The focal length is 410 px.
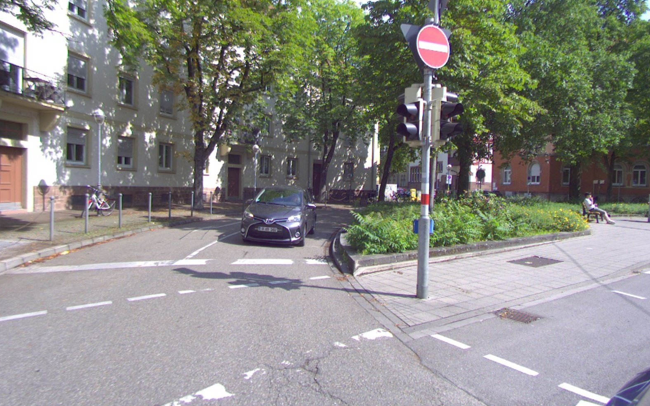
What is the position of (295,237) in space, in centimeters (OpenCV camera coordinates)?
(-73, 80, 1007)

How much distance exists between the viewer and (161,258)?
303 inches

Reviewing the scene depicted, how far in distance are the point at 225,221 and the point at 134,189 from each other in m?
7.91

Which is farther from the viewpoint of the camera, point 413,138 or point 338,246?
point 338,246

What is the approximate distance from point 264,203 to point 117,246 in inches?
143

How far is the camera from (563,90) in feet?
60.0

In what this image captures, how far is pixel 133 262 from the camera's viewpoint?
23.8 ft

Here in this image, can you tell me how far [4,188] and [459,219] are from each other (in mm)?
15056

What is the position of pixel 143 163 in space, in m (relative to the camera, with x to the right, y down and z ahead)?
(-9.59, -2.01, 20.94)

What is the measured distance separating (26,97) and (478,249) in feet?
48.4

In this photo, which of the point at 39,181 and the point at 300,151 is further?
the point at 300,151

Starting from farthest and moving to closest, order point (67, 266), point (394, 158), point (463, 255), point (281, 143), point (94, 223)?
point (394, 158) > point (281, 143) > point (94, 223) > point (463, 255) > point (67, 266)

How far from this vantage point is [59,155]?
15862 millimetres

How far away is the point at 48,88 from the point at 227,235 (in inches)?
372

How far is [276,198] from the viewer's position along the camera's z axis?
1233cm

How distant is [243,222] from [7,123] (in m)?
11.1

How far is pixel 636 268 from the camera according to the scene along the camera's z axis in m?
8.80

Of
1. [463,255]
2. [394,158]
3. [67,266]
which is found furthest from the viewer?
[394,158]

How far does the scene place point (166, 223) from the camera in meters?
14.1

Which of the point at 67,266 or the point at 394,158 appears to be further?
the point at 394,158

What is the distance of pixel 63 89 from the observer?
15.9 m

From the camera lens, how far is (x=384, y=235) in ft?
28.2

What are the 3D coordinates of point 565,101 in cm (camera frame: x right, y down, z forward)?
(1076, -438, 1900)
